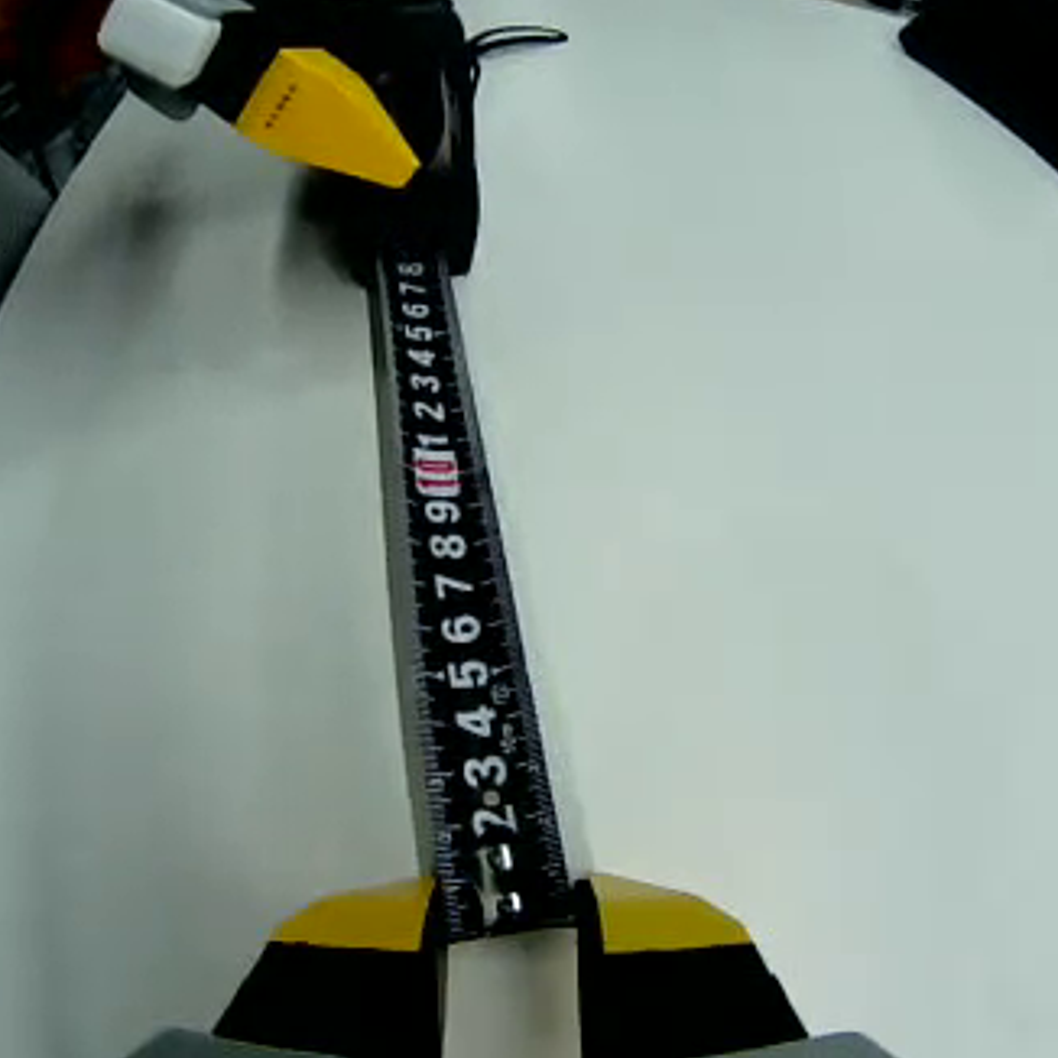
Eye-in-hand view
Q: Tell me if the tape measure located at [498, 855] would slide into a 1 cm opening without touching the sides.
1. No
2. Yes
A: 1. No
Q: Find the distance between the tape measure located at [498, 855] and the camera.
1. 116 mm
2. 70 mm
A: 1. 116 mm
